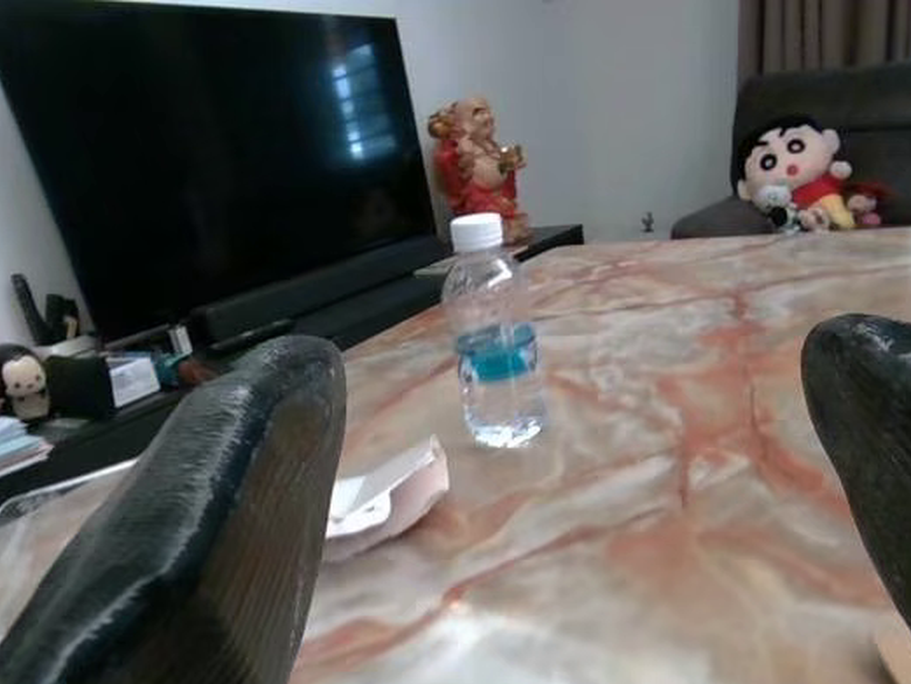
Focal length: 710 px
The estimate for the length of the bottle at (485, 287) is 0.140 metres.
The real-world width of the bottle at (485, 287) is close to 0.047 metres.
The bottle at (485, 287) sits 0.413 metres from the camera.
